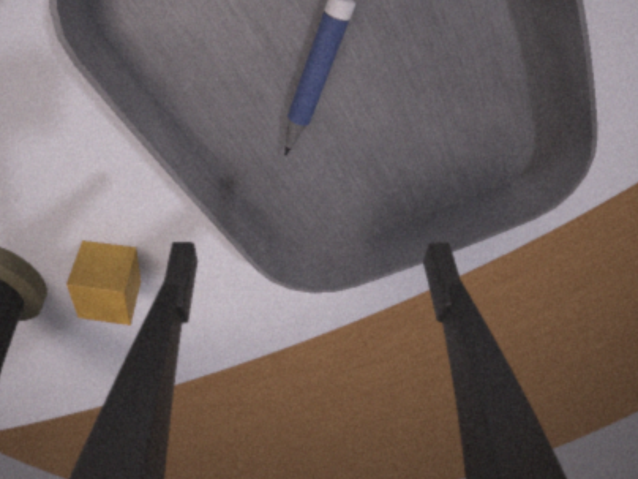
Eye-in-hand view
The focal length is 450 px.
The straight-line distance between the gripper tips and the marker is 0.113 m.
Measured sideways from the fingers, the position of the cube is 0.131 m left.
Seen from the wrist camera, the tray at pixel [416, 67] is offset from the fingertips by 0.062 m right.
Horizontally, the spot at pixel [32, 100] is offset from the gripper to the left.
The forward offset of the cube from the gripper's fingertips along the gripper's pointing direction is 0.086 m.
